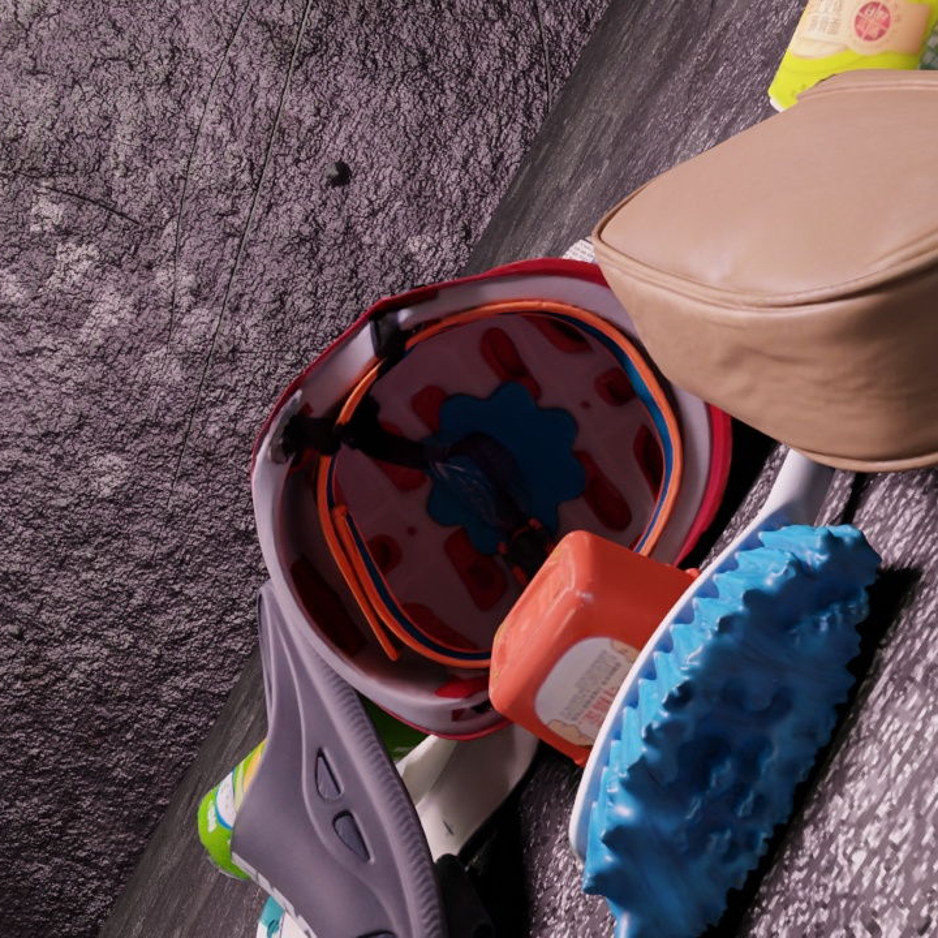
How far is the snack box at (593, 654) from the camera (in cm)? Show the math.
Edges: (630, 549), (524, 727)
True span ≈ 9.0 cm
Span in the image = √((630 − 524)² + (727 − 549)²) = 207 px
Focal length ≈ 1200 px
Depth = focal length × true span ÷ span in the image = 1200 × 9.0 ÷ 207 = 52.2 cm
